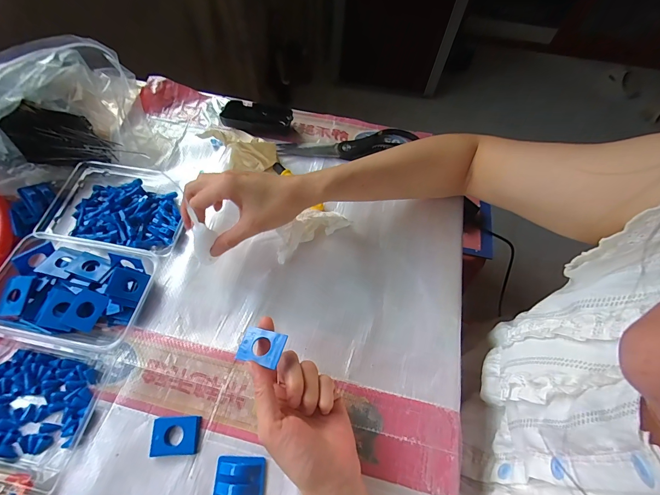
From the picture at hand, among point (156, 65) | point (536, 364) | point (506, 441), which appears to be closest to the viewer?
point (536, 364)

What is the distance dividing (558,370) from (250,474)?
0.28 metres

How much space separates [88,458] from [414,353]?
337 mm

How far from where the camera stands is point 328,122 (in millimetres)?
537

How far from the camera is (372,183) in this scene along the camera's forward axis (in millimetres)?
372

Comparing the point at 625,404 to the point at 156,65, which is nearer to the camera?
the point at 625,404

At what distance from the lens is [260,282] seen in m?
0.40

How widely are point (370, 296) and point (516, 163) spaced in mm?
224

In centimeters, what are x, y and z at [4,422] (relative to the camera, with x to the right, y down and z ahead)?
(-31.6, 17.0, 30.6)

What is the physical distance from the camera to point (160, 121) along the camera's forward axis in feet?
1.70

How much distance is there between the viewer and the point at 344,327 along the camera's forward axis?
37.7 cm

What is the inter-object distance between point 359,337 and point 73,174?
43.8cm

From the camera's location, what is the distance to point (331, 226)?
16.76 inches

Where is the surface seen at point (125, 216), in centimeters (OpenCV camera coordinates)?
(-26.2, -4.0, 40.4)

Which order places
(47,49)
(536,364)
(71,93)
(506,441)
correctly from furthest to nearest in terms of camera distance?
(71,93) > (47,49) > (506,441) > (536,364)

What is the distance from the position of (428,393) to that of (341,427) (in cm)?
10.5

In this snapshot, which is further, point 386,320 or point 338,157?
point 338,157

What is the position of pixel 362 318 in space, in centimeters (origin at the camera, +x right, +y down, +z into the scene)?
(3.7, 8.3, 38.5)

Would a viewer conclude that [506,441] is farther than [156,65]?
No

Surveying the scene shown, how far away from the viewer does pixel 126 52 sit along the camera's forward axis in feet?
3.70

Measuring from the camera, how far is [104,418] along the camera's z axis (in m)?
0.32

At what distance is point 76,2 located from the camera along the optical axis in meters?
0.95

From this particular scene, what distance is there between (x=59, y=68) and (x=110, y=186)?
0.578 feet
